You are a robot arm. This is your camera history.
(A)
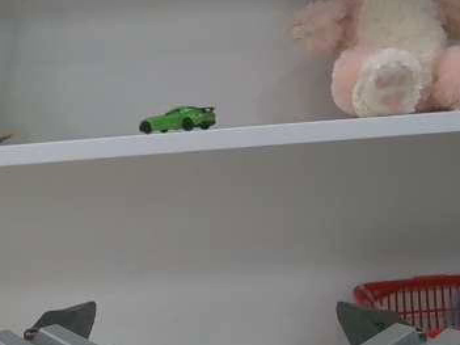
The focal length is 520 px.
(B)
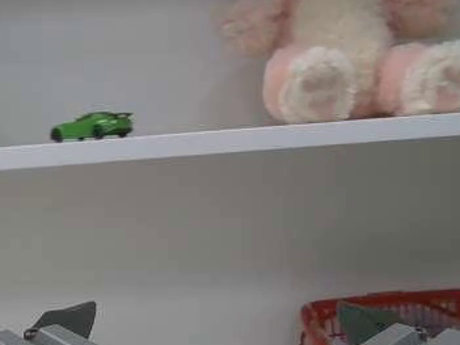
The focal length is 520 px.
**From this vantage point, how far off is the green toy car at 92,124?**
Maybe 45.4 cm.

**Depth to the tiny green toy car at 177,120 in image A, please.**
The tiny green toy car at 177,120 in image A sits about 51.3 cm away.

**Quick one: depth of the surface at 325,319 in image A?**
Close to 74.0 cm.

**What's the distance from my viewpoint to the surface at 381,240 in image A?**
I'd say 73.6 cm.

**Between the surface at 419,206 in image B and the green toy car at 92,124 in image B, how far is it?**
Looks like 44.0 cm.

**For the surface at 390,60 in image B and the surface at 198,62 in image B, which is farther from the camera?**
That would be the surface at 198,62 in image B.

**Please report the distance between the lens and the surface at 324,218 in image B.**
Maybe 67.4 cm.

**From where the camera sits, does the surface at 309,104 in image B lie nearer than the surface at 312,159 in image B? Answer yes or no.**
yes

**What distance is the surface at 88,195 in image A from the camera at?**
About 70.5 cm.

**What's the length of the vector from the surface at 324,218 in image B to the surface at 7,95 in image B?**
Around 43.0 cm, point to point.

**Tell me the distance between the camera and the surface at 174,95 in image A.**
Roughly 69.9 cm from the viewpoint.

